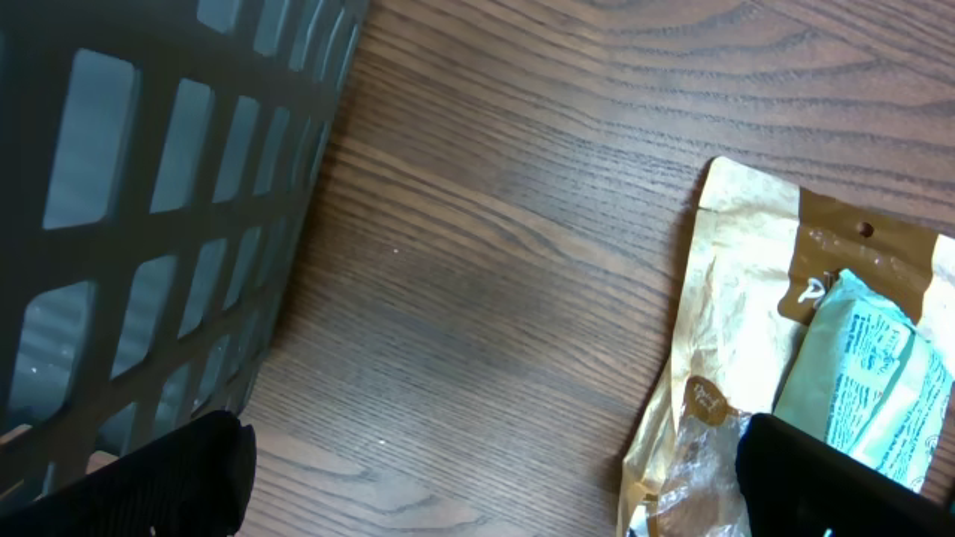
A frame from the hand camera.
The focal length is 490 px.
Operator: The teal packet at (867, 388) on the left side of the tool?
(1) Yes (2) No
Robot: 2
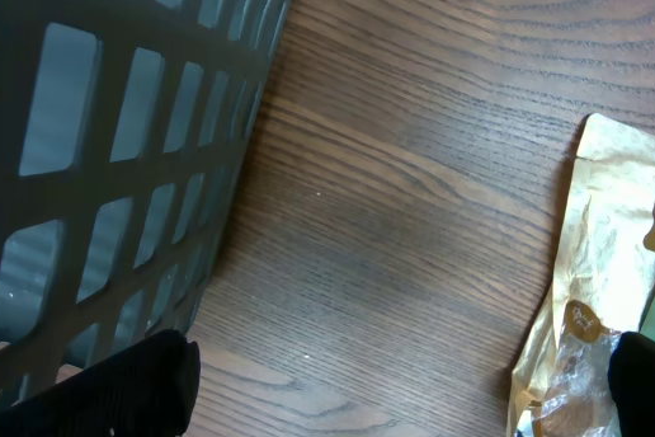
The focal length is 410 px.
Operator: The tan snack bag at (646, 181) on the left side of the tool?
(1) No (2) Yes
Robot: 1
